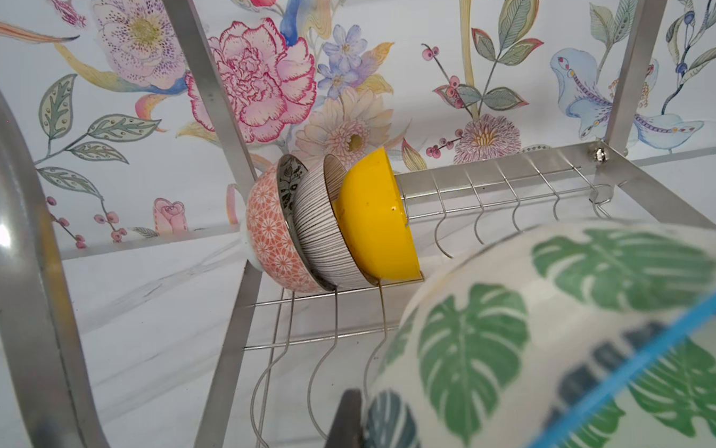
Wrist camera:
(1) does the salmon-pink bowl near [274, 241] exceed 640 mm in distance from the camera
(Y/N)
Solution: N
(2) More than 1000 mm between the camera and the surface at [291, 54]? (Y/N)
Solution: N
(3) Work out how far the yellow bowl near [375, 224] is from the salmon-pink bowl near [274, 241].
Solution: about 73 mm
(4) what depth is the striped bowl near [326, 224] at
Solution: about 259 mm
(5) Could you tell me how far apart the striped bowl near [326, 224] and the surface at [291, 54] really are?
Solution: about 237 mm
